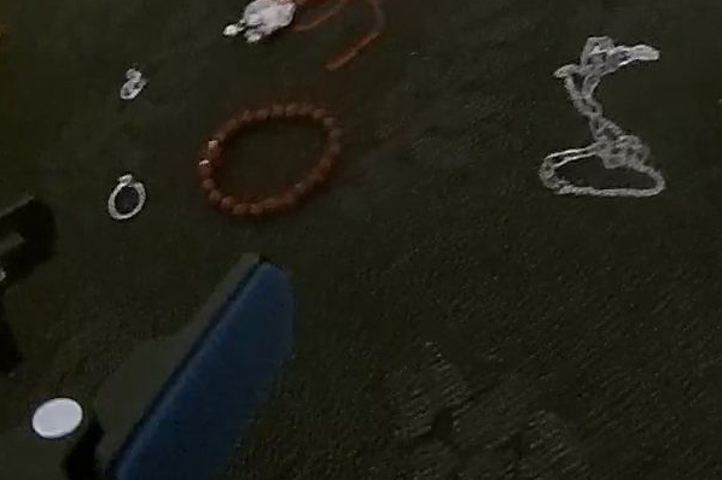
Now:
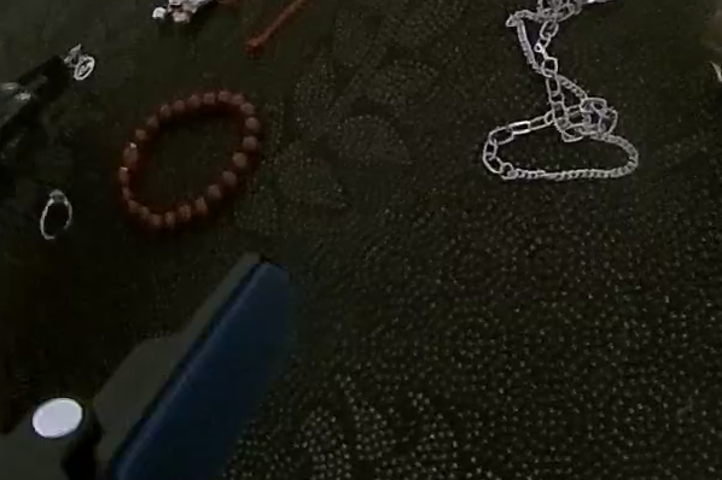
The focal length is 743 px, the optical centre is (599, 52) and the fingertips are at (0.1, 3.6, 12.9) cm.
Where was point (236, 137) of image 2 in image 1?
[320, 143]
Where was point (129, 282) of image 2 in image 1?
[213, 261]
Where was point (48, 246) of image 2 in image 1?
[120, 225]
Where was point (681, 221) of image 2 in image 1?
[699, 230]
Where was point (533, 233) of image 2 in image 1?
[582, 234]
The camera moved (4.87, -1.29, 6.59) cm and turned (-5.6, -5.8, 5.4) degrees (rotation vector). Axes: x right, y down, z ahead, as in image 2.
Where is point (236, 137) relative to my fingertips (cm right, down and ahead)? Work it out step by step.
In image 1: (320, 143)
Lens distortion: too large to triangulate
Depth by eye ~ 25.8 cm
Right of the camera ~ -13.9 cm
Down from the camera ~ 3.3 cm
From the fingertips = (right, down, depth) - fingertips = (-13.9, 3.3, 25.8) - (0.1, 3.6, 12.9) = (-14.0, -0.3, 12.9) cm
Between the fingers? no
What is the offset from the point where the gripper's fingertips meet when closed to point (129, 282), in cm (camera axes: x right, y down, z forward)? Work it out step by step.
In image 1: (213, 261)
Lens distortion: too large to triangulate
Depth by eye ~ 22.5 cm
Right of the camera ~ -17.4 cm
Down from the camera ~ 8.5 cm
From the fingertips = (right, down, depth) - fingertips = (-17.4, 8.5, 22.5) - (0.1, 3.6, 12.9) = (-17.5, 4.9, 9.6) cm
Between the fingers? no
